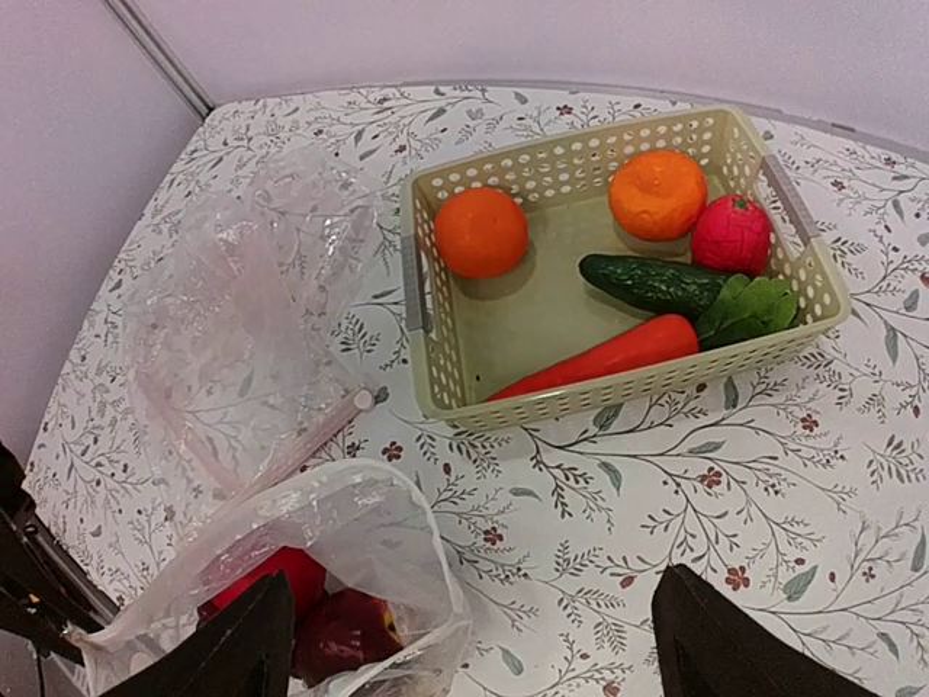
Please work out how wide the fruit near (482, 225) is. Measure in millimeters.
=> 72 millimeters.
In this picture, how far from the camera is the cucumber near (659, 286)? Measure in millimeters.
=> 342 millimeters.
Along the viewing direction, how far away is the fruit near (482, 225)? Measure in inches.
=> 14.4 inches.
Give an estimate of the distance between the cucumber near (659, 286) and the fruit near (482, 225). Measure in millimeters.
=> 139 millimeters.
